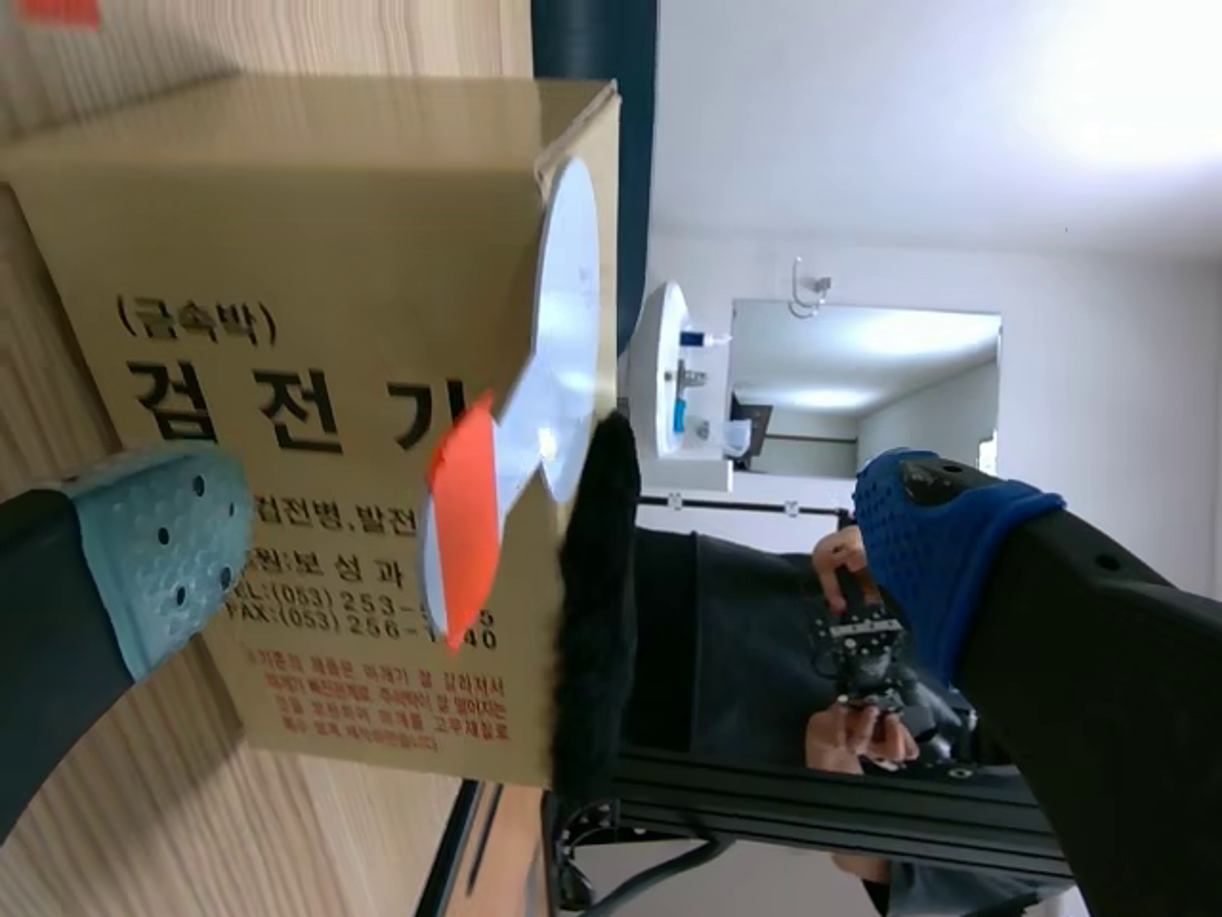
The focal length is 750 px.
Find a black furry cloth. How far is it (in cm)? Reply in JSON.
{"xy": [596, 640], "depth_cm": 17.9}
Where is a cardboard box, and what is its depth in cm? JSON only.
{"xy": [294, 258], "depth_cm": 13.3}
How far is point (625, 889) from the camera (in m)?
0.782
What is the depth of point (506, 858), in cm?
60.0
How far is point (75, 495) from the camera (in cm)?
7.9
